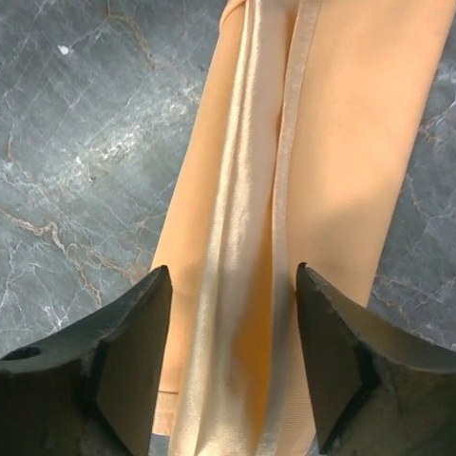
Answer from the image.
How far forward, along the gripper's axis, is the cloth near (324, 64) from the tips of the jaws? ~7.9 centimetres
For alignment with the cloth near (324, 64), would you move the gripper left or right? right
